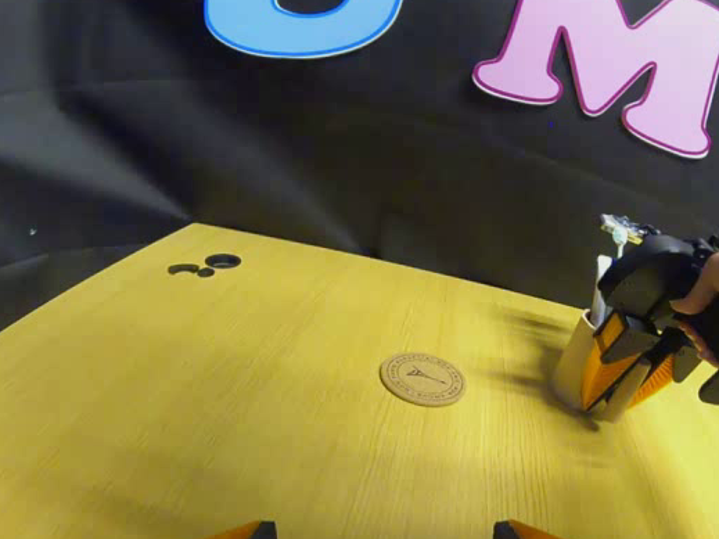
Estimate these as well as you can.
the spot at (105, 104) camera depth - 59 centimetres
front-most of the spot at (20, 349), the spot at (74, 133) - the spot at (20, 349)
sensor-to-spot at (486, 219) distance - 63 centimetres
